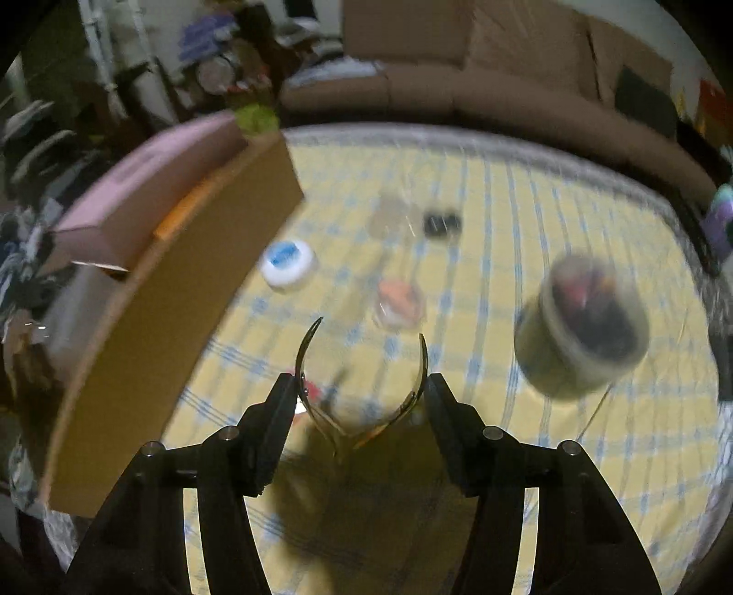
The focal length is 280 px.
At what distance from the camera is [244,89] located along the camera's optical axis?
88.5 cm

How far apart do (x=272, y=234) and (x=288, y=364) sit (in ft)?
0.441

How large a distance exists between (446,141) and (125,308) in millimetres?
427

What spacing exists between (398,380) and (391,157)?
285 millimetres

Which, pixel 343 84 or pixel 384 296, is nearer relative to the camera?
pixel 384 296

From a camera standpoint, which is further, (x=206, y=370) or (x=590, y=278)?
(x=206, y=370)

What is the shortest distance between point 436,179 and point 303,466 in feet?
1.004

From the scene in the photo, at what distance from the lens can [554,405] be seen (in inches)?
5.80

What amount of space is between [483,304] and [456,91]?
2.658 ft

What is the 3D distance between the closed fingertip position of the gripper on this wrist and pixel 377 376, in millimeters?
52

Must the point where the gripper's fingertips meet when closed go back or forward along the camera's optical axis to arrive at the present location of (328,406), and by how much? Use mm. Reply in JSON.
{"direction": "forward", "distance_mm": 43}

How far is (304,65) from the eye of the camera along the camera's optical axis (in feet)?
2.660

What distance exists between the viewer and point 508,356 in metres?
0.174

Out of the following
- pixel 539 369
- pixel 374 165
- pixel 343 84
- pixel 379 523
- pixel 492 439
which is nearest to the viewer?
pixel 492 439

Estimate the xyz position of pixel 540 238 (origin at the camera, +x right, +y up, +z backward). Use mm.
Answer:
(176, 65, -229)

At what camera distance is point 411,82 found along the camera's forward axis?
66.6 centimetres

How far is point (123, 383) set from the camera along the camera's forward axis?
0.129m

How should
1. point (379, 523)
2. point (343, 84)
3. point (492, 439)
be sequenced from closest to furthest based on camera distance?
point (492, 439) → point (379, 523) → point (343, 84)

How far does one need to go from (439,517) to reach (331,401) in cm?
10.1

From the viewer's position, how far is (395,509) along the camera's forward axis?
0.131 metres

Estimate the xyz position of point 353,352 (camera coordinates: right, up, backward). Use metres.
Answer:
(-0.004, -0.032, -0.191)

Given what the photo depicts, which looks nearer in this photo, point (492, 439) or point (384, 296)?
point (492, 439)

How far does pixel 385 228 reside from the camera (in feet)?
0.832

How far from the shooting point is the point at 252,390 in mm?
184

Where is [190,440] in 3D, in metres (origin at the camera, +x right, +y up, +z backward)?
(-0.126, -0.101, -0.164)

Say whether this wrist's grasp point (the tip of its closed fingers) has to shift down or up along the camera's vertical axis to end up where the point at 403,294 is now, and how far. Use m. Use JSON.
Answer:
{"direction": "up", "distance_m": 0.044}

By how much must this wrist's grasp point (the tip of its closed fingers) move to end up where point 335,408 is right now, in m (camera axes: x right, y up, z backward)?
(-0.017, -0.030, -0.042)
